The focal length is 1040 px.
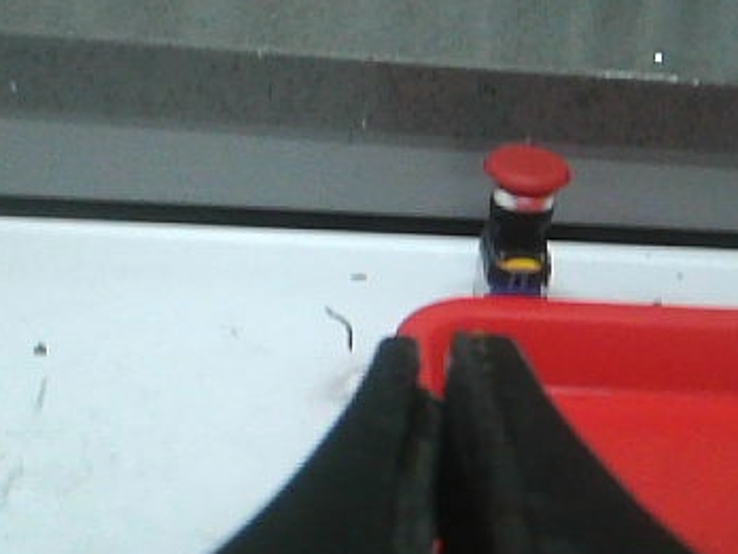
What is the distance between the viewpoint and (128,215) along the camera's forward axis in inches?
21.86

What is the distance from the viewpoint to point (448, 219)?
1.832 feet

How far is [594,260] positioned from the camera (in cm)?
54.4

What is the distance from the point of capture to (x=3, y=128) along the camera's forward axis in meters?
0.528

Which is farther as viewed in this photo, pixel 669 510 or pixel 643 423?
pixel 643 423

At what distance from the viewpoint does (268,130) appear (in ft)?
1.729

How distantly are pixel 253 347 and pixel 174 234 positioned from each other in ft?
0.356

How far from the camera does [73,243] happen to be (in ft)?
1.729

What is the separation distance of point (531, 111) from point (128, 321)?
21.8 cm

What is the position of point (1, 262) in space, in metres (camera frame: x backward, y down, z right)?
(-0.507, -0.008, -0.171)

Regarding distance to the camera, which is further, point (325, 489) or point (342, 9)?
point (342, 9)

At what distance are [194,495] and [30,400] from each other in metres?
0.085

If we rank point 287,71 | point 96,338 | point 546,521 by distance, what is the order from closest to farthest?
point 546,521 < point 96,338 < point 287,71

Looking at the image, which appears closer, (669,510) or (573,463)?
(573,463)

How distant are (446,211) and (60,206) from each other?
0.657 feet

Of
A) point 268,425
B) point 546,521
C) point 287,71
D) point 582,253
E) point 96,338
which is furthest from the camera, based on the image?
point 582,253

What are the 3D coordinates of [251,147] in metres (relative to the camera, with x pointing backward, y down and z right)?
(-0.533, -0.066, -0.060)

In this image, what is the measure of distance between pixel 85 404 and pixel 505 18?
315 millimetres

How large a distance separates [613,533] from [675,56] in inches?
19.81

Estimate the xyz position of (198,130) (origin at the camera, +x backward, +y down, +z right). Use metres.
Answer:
(-0.527, -0.074, -0.086)

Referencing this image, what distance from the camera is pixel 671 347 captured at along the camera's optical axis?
0.435 m

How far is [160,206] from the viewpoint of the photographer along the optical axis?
55.4 centimetres

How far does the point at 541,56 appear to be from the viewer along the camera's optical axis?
1.724 feet
